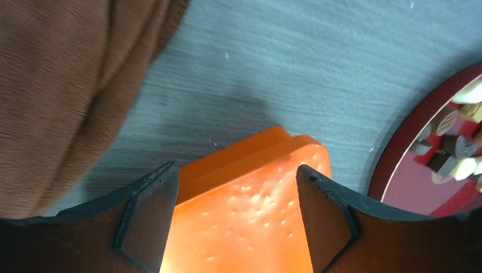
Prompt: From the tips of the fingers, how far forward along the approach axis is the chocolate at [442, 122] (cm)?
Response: 10.5

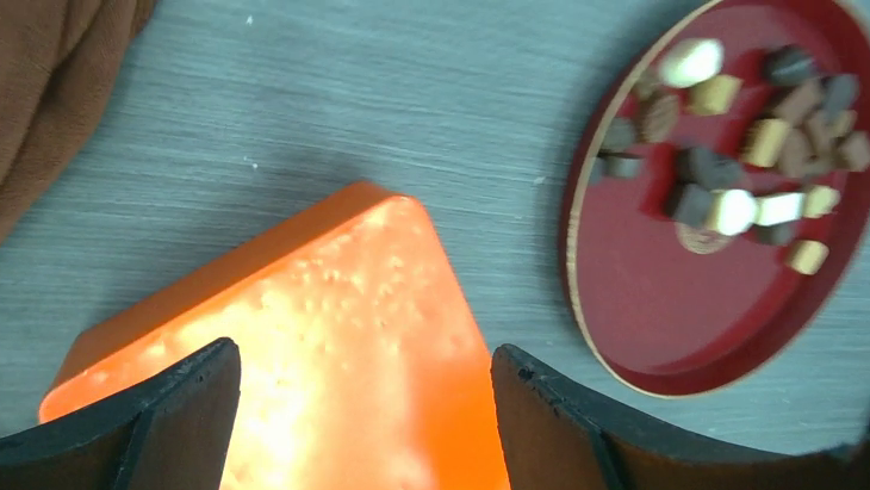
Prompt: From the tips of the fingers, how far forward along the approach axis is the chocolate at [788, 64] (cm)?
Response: 25.8

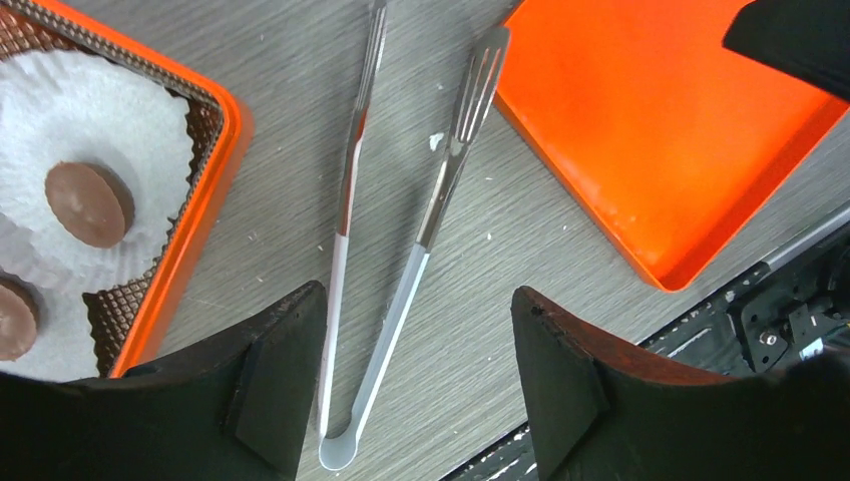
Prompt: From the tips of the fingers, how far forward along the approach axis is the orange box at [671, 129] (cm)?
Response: 14.4

